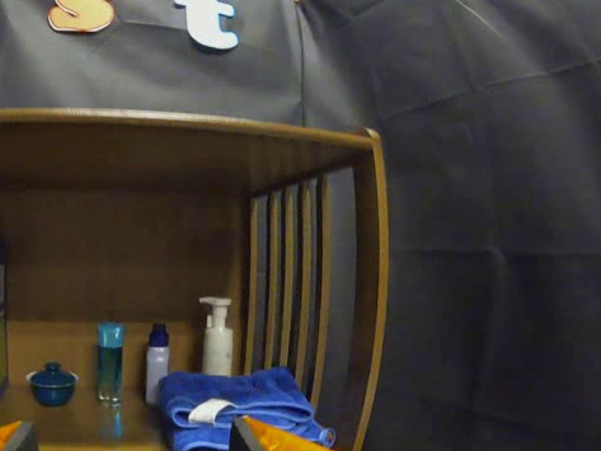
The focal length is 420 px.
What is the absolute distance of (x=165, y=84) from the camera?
99.1 centimetres

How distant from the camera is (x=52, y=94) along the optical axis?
33.10 inches

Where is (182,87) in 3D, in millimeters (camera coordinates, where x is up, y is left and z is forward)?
(423, 282, 1014)

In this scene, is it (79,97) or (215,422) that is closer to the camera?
(215,422)

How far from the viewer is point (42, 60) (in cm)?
84.1

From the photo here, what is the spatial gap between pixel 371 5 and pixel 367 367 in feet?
3.672

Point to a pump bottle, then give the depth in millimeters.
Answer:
(217, 334), 576 millimeters

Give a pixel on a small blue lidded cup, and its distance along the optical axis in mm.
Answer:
[52,384], 439 mm

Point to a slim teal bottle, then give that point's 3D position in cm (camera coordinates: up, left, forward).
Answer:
[108, 361], at (-21.5, 25.1, 49.4)

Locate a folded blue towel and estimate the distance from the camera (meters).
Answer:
(235, 403), 0.415 meters

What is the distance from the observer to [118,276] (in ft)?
1.975

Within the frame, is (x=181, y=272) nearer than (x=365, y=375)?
No

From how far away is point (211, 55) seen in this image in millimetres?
1080

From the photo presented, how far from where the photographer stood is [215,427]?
0.374m

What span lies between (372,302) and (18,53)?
3.461 feet

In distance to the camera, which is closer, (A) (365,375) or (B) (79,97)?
(A) (365,375)

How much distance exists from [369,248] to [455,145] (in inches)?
22.97

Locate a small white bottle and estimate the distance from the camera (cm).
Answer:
(158, 363), 52.4 cm

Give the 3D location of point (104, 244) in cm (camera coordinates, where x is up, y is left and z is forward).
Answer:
(-3.3, 30.3, 59.7)

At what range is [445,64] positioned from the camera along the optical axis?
877 millimetres

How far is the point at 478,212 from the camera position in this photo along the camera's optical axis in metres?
0.821

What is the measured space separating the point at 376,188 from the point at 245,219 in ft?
1.125
